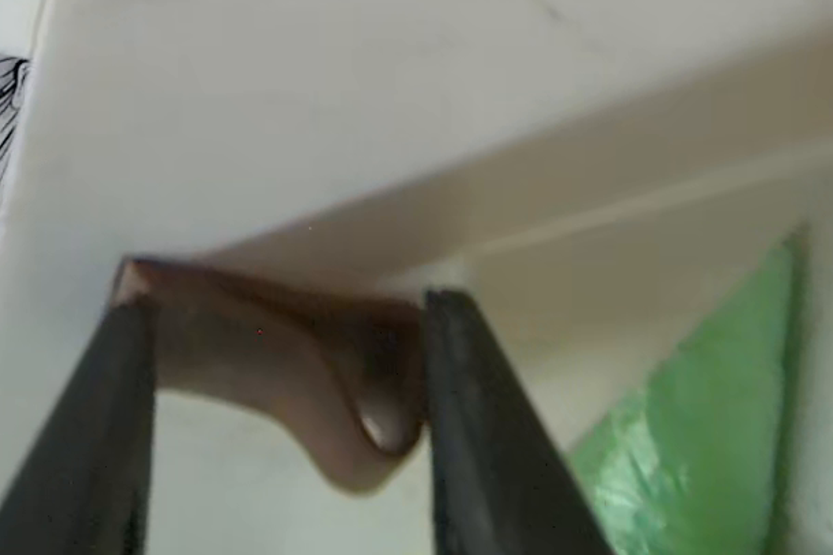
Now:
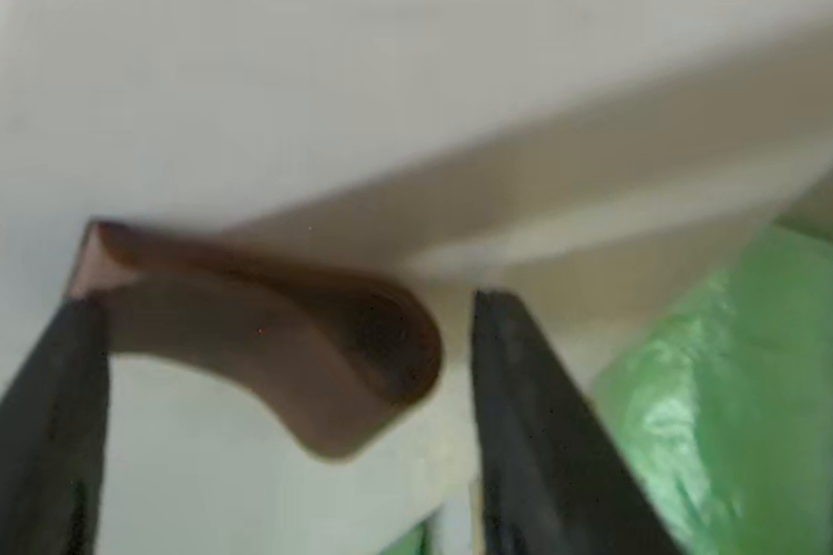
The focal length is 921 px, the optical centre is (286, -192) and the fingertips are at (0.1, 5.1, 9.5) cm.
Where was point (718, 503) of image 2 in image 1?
[666, 476]
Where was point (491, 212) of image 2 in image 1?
[492, 224]
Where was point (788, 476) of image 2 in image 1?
[731, 452]
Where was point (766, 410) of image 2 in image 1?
[713, 393]
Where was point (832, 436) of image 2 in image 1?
[772, 417]
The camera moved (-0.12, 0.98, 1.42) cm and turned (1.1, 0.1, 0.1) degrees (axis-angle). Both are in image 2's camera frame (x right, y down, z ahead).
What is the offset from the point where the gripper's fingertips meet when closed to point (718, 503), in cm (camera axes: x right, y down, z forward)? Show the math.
Same point in image 1: (666, 476)
Lens distortion: small
With the camera's turn undone = (666, 476) rotated by (-1.1, -0.1, -0.1) degrees = (671, 502)
Disparity in x = 671 - 718 = -47 px
Pixels from centre = 671 - 286 = 385 px
Depth = (focal length * move right - pixels from centre * move ahead) / disparity = (921 * (-0.12) - 385 * 1.42) / (-47) = (-110.52 - 546.7) / (-47) = -657.22 / (-47) = 14.0 cm
Right of the camera ≈ 6.6 cm
Down from the camera ≈ 9.9 cm
Offset = (right, down, depth) - fingertips = (6.6, 9.9, 14.0) - (0.1, 5.1, 9.5) = (6.5, 4.8, 4.5) cm
Between the fingers? no
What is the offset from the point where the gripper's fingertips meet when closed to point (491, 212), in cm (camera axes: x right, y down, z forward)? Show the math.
Same point in image 1: (492, 224)
Lens distortion: small
With the camera's turn undone = (492, 224) rotated by (-1.1, -0.1, -0.1) degrees = (493, 245)
Disparity in y = 245 - 212 = 33 px
Pixels from centre = 245 - (-192) = 437 px
Depth = (focal length * move down - pixels from centre * move ahead) / disparity = (921 * 0.98 - 437 * 1.42) / 33 = (902.58 - 620.54) / 33 = 282.04 / 33 = 8.5 cm
Right of the camera ≈ 1.9 cm
Down from the camera ≈ 3.5 cm
Offset = (right, down, depth) - fingertips = (1.9, 3.5, 8.5) - (0.1, 5.1, 9.5) = (1.8, -1.6, -1.0) cm
Between the fingers? no
